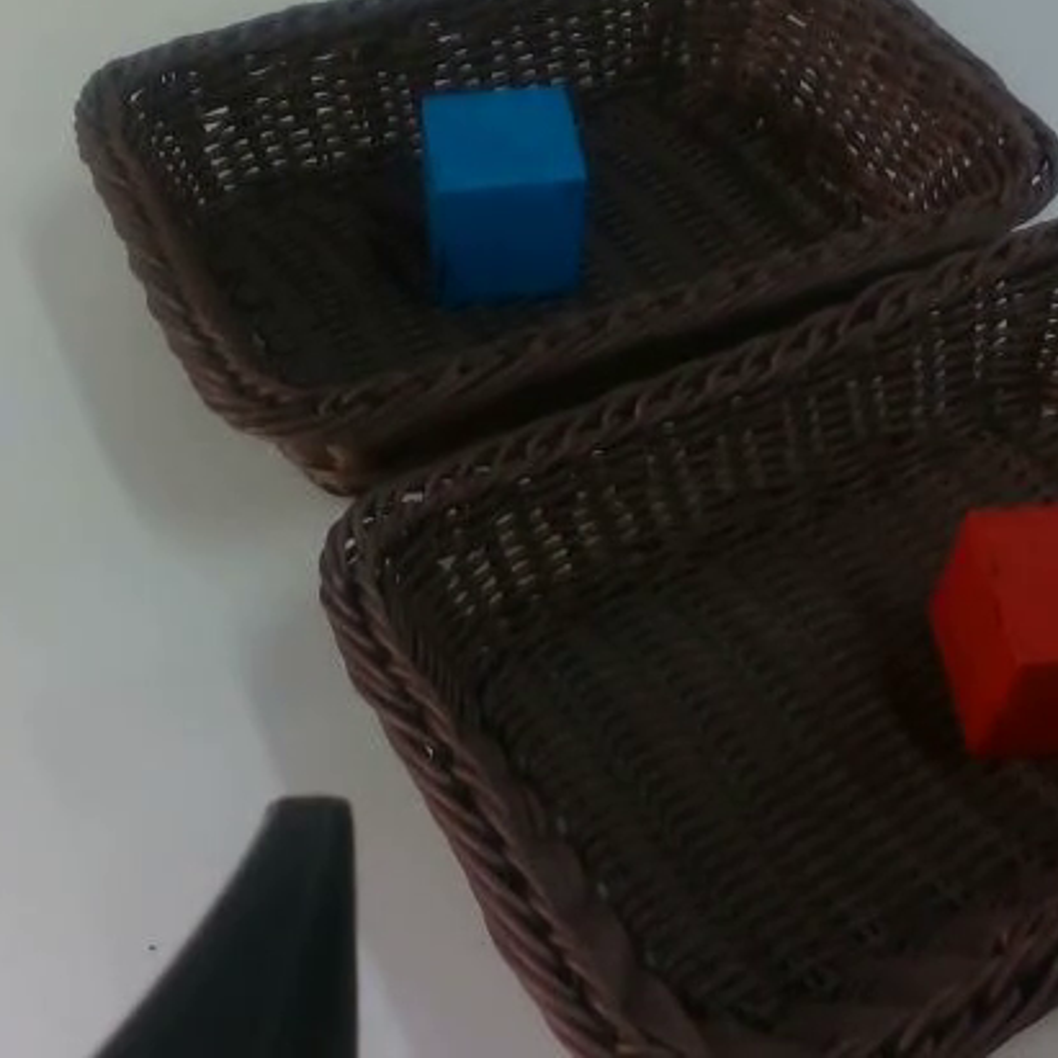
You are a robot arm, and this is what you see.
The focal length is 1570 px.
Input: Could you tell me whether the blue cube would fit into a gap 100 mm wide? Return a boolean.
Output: true
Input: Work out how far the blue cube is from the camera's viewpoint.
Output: 505 mm
